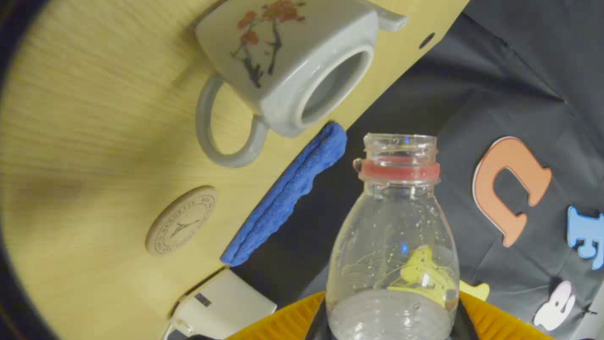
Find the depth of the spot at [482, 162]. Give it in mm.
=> 663 millimeters
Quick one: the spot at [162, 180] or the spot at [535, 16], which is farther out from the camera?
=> the spot at [535, 16]
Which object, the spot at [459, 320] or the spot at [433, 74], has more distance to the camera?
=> the spot at [433, 74]
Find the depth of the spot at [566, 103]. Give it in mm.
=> 646 millimeters
